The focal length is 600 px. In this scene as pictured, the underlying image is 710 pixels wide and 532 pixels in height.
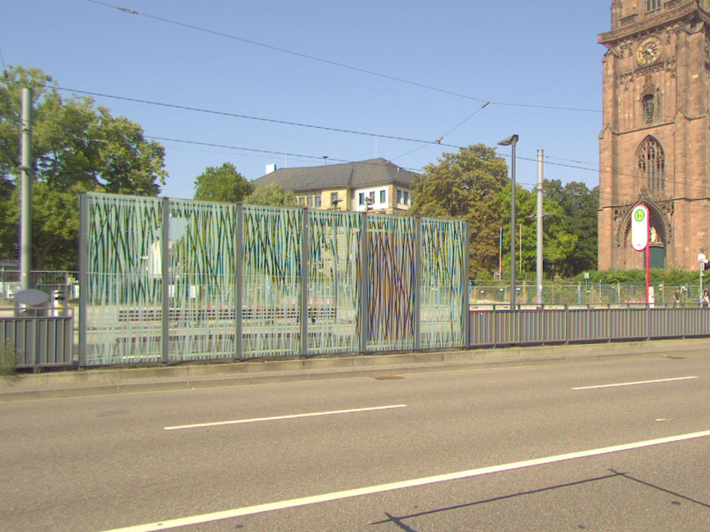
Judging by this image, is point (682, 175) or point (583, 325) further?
point (682, 175)

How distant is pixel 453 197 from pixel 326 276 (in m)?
62.6

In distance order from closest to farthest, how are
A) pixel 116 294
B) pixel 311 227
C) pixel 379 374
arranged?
pixel 116 294 → pixel 379 374 → pixel 311 227

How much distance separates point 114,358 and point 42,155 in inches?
2240

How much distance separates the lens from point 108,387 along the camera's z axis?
9.17m

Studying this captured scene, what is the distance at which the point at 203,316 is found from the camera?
10438 mm

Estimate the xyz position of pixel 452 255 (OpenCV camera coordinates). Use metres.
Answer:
(2.07, -0.21, 12.47)

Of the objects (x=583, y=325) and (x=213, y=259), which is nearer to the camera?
(x=213, y=259)

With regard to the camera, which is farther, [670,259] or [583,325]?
[670,259]

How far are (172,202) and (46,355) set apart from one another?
2.93 metres

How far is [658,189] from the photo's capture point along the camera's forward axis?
229 feet

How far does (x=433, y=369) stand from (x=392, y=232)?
280 centimetres

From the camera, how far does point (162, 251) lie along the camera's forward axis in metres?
10.1

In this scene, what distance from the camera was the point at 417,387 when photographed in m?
8.84

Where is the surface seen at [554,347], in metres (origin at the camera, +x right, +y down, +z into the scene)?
(4.63, 1.81, 13.46)

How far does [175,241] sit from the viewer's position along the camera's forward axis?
10.2 m

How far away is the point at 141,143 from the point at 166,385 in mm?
62012

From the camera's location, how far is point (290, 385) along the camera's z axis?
9301 mm

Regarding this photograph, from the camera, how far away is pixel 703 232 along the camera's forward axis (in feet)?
212

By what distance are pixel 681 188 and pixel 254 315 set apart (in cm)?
6786

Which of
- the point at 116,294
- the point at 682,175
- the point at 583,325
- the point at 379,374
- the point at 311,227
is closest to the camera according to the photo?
the point at 116,294

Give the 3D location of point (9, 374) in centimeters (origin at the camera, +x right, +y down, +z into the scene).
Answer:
(-500, 153, 908)

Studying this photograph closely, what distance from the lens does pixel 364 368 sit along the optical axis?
10.9 m
